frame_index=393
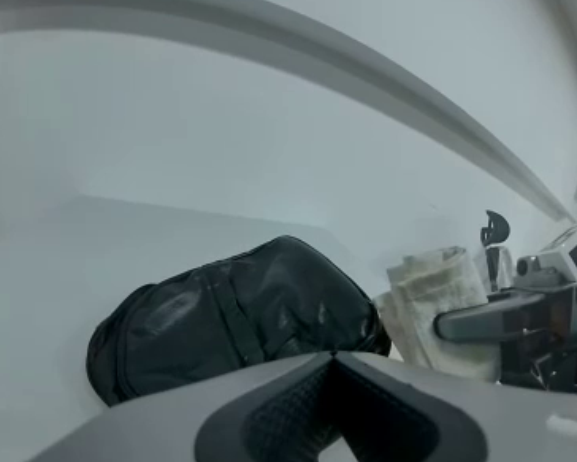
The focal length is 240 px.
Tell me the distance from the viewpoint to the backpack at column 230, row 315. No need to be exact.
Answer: Approx. 29 cm.
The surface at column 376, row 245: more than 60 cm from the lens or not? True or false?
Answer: True.
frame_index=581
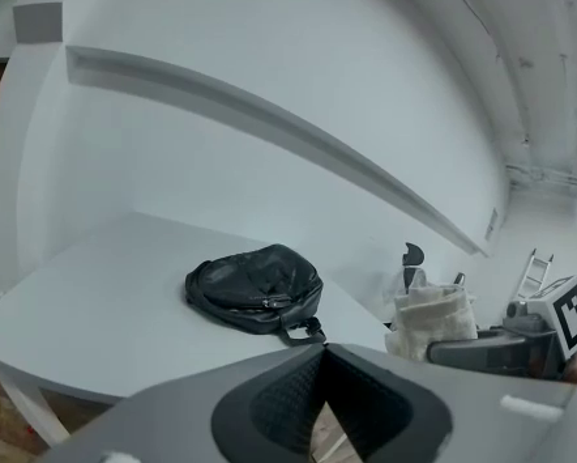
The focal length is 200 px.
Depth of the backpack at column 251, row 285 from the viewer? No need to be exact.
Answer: Approx. 49 cm.
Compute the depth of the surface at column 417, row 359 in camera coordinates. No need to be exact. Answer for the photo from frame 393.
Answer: Approx. 19 cm.
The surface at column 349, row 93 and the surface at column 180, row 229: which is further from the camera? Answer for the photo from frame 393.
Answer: The surface at column 349, row 93.
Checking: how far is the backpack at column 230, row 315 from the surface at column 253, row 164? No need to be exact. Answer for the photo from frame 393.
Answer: Approx. 72 cm.
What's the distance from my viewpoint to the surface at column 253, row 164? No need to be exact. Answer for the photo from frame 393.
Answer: Approx. 91 cm.
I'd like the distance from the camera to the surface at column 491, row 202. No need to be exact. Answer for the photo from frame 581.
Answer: Approx. 210 cm.
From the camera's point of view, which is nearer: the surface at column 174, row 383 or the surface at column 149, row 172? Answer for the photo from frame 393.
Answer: The surface at column 174, row 383.
